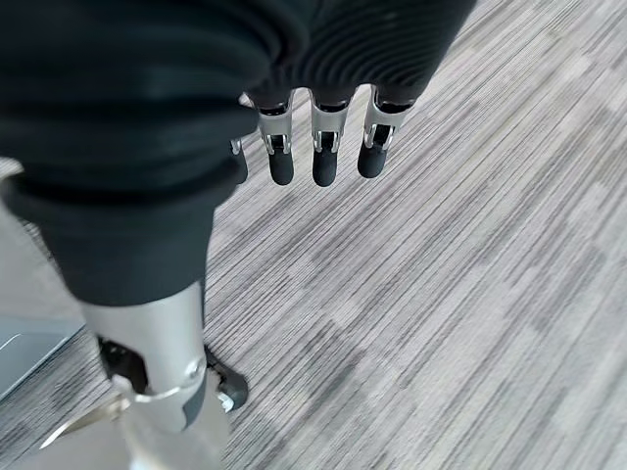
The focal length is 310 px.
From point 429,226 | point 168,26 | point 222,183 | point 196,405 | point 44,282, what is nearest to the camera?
point 168,26

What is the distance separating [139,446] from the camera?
0.570ft

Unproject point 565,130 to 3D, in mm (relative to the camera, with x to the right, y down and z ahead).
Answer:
(559, -249, 636)

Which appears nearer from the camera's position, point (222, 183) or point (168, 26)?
point (168, 26)

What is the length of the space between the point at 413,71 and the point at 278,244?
0.478 m

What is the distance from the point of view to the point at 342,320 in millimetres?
512

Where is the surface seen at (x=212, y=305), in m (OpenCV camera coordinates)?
(-0.143, 0.092, 0.513)

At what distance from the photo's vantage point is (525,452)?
45.4cm

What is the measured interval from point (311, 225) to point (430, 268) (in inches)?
8.90

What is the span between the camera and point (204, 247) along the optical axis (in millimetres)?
72

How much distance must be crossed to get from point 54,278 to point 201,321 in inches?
19.51

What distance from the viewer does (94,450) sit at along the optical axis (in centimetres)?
17.6

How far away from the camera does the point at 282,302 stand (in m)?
0.518

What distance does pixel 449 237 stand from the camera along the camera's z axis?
56.5 centimetres

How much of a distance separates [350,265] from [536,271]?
0.329m

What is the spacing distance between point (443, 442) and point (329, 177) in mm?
471

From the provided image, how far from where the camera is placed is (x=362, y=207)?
0.583 m

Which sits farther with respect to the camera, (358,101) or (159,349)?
(358,101)

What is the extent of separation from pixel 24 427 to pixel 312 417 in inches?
16.49

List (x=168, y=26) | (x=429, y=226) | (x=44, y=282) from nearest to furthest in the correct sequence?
(x=168, y=26) < (x=44, y=282) < (x=429, y=226)

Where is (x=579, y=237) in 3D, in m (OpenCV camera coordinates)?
(0.518, -0.024, 0.563)

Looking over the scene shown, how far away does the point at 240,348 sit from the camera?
0.492 meters

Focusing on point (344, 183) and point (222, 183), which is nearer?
point (222, 183)
